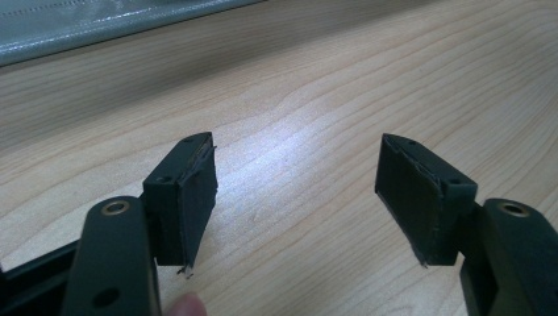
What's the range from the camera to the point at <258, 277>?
Approximately 12.5cm
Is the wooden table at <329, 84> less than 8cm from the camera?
No
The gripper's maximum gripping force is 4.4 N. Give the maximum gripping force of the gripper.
4.4 N
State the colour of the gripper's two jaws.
The gripper's jaws are black.
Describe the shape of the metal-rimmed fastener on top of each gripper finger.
Each fastener is round.
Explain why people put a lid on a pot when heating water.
A lid keeps the heat in, so the water boils sooner.
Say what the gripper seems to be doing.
Hovering open, holding nothing
